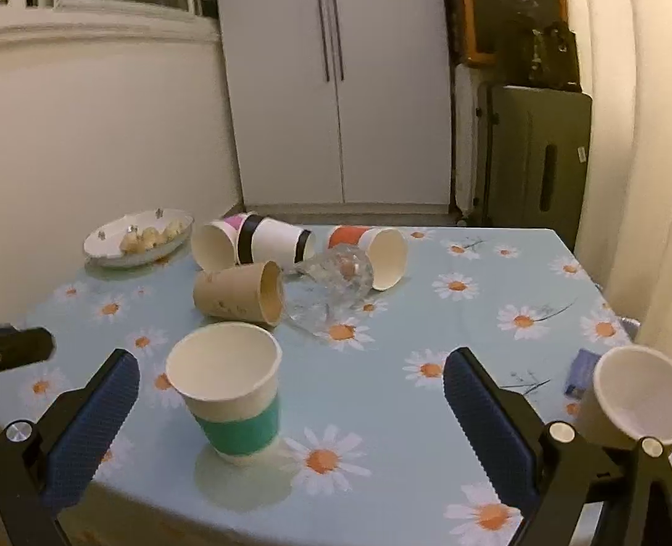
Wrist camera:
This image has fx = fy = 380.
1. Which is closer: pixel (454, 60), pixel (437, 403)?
pixel (437, 403)
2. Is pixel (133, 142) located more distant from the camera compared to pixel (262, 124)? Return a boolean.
false
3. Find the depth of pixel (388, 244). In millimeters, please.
443
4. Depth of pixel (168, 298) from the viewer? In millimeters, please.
459
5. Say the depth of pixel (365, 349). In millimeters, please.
368
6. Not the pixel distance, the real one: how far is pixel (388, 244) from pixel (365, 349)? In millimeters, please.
135
